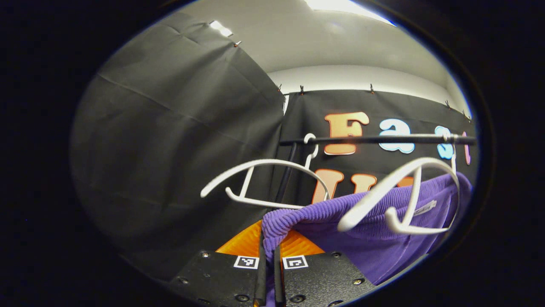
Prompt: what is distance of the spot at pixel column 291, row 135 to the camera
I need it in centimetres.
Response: 90.7 centimeters

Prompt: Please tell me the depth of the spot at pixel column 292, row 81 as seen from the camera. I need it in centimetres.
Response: 222.7 centimeters

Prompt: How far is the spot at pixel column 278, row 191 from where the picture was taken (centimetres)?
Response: 31.6 centimeters

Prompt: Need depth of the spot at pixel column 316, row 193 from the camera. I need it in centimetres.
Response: 66.6 centimeters

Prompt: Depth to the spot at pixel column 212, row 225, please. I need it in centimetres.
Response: 49.8 centimeters

